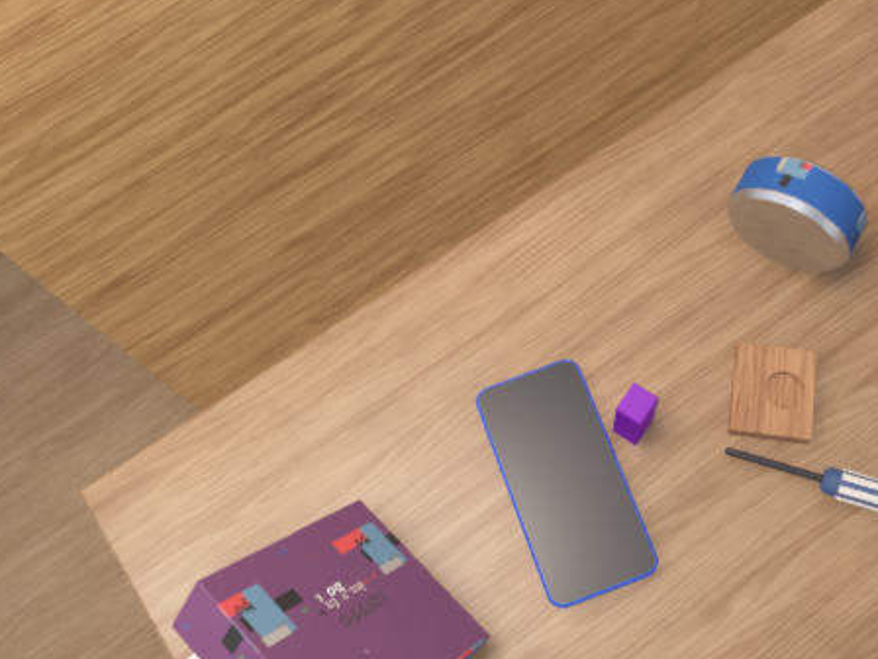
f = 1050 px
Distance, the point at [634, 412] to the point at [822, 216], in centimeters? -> 16.5
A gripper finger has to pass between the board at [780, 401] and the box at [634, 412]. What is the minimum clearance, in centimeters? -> 4.9
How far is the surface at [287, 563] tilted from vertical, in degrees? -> 41
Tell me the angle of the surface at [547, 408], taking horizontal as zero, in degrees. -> 0
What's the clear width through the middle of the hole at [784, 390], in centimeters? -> 2.6
